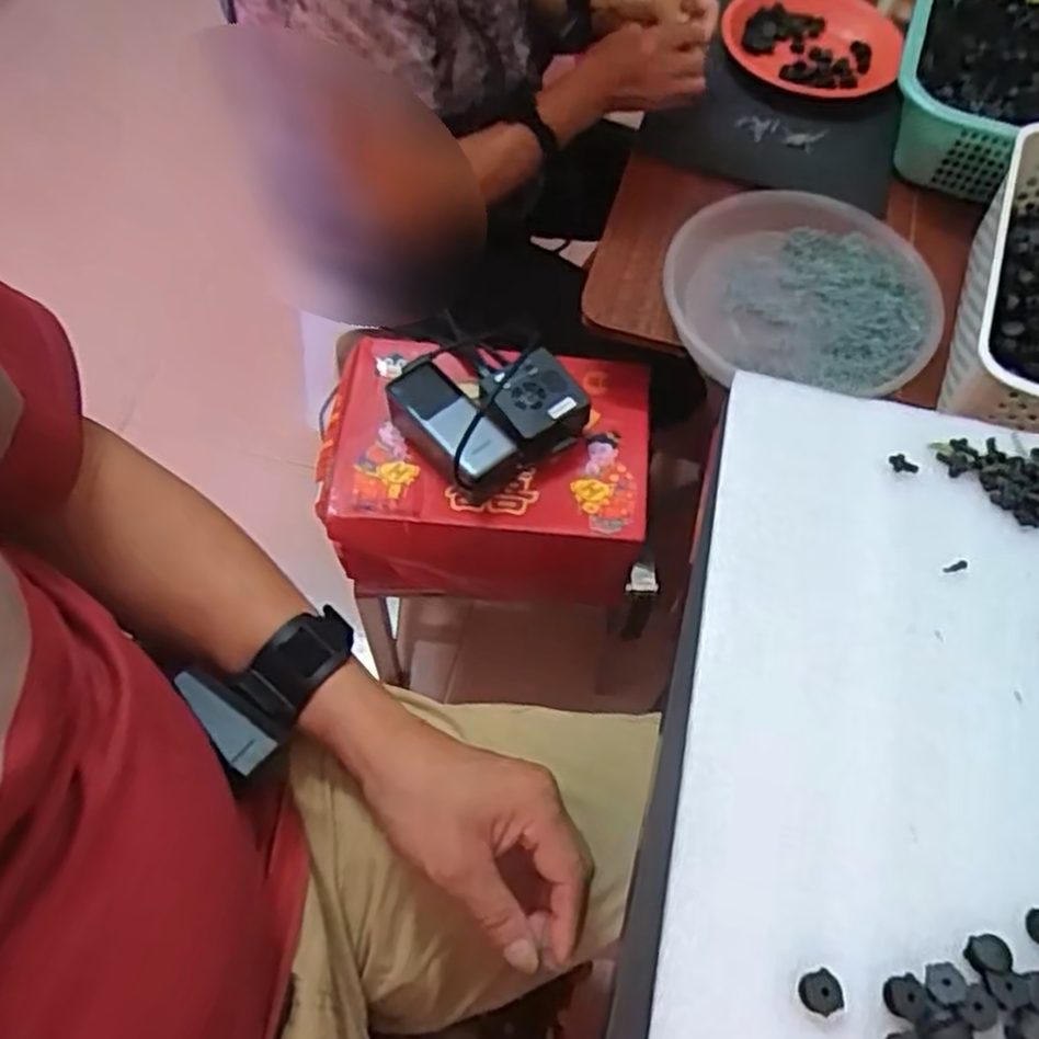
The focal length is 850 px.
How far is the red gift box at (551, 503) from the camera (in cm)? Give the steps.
Endpoints: (316, 470), (649, 470)
True size ≈ 32.8 cm
Size in pixels = 649 - 316 = 333 px
Distance = focal length × true size / size in pixels = 850 × 32.8 / 333 = 83.7 cm
